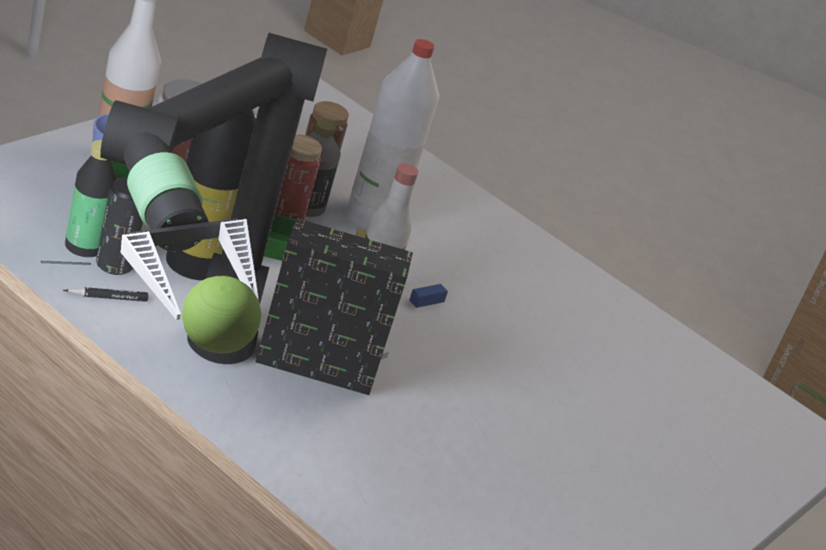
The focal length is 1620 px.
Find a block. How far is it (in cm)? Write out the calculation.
Pixel: (428, 296)
Endpoints: (409, 299), (447, 291)
Span in the image = √((447 − 409)² + (299 − 291)²) = 39 px
Real span ≈ 5.9 cm
Distance from the camera = focal length × real span ÷ span in the image = 1620 × 5.9 ÷ 39 = 245.1 cm
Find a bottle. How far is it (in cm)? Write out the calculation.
Pixel: (395, 131)
Endpoints: (370, 127), (424, 142)
Span in the image = √((424 − 370)² + (142 − 127)²) = 56 px
Real span ≈ 8.4 cm
Distance from the camera = focal length × real span ÷ span in the image = 1620 × 8.4 ÷ 56 = 243.0 cm
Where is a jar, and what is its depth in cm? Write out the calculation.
Pixel: (299, 178)
Endpoints: (289, 218), (310, 137)
Span in the image = √((310 − 289)² + (218 − 137)²) = 84 px
Real span ≈ 12.6 cm
Distance from the camera = focal length × real span ÷ span in the image = 1620 × 12.6 ÷ 84 = 243.0 cm
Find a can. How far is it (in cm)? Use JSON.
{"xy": [115, 226], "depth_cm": 219.7}
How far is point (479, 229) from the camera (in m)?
2.599
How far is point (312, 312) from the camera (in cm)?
211.3
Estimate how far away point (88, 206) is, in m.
2.214
